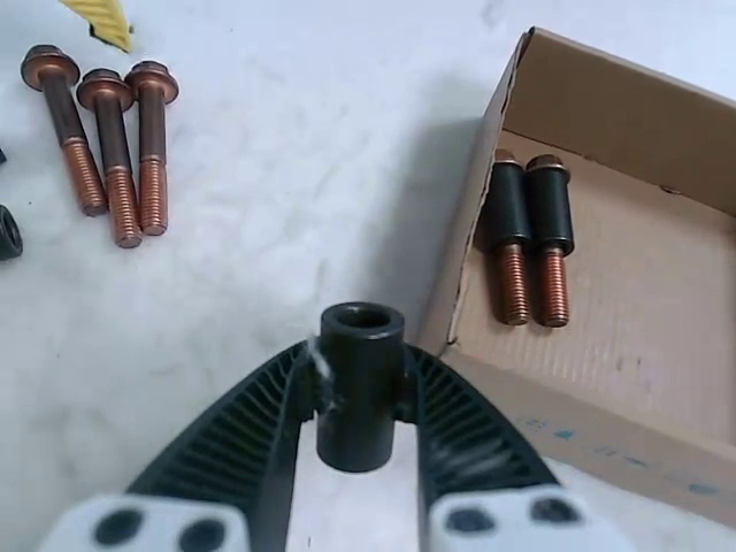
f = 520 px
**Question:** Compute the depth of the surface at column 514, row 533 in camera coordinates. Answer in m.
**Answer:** 0.07 metres

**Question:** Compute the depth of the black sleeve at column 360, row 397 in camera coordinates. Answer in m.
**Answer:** 0.12 metres

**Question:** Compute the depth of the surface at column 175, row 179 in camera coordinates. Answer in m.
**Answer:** 0.21 metres

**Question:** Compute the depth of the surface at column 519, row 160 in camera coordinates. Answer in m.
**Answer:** 0.25 metres

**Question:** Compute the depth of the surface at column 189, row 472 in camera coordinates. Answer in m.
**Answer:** 0.09 metres

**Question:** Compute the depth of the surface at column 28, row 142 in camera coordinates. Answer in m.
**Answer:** 0.20 metres

